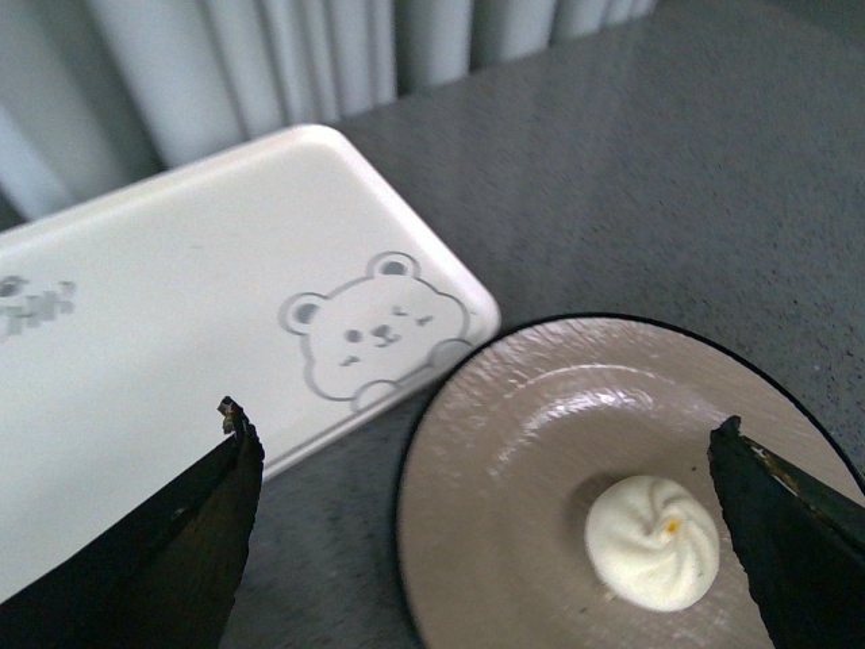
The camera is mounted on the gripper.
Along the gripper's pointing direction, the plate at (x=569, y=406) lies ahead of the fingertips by 15.6 cm.
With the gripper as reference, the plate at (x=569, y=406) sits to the right.
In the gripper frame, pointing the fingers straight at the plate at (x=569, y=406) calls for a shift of 6.6 cm right and 11.1 cm down.
